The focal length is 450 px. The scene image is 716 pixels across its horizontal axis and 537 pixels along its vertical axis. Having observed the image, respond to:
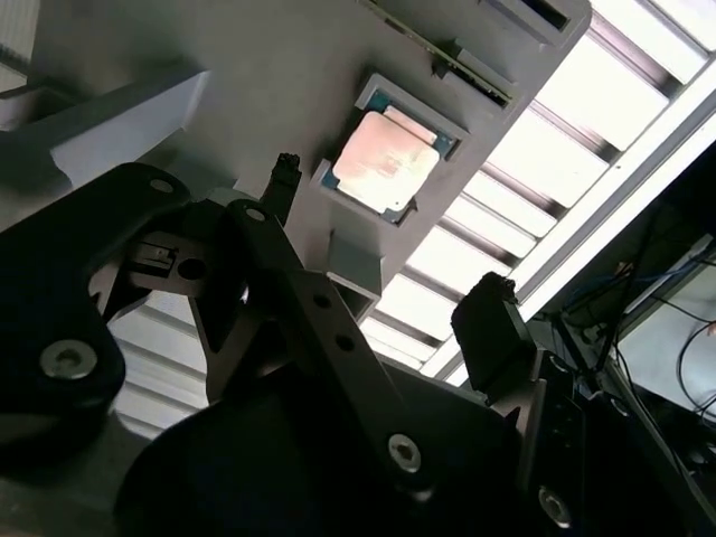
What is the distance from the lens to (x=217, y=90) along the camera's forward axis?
218mm

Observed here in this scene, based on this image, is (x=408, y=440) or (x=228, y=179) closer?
(x=408, y=440)

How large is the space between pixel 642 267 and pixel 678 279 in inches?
3.24

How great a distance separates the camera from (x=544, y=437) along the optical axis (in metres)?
0.081

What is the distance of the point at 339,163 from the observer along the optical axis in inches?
8.73

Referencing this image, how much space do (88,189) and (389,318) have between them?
9.19 inches

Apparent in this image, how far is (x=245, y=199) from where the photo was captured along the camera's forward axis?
0.112 meters

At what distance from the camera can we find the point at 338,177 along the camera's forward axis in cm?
22.6

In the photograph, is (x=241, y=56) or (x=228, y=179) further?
(x=228, y=179)

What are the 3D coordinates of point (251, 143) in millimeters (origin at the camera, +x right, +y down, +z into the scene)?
(-55, -64, 232)

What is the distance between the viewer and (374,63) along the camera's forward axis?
0.209 metres

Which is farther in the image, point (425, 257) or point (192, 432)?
point (425, 257)

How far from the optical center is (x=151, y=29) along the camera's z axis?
0.670 feet

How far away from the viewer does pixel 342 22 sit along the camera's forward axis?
0.659 ft

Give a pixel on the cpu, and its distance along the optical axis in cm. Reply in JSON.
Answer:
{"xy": [386, 165], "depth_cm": 22.1}

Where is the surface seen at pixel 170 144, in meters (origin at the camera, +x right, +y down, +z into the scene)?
(-0.098, -0.064, 0.233)

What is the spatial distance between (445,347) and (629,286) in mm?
981
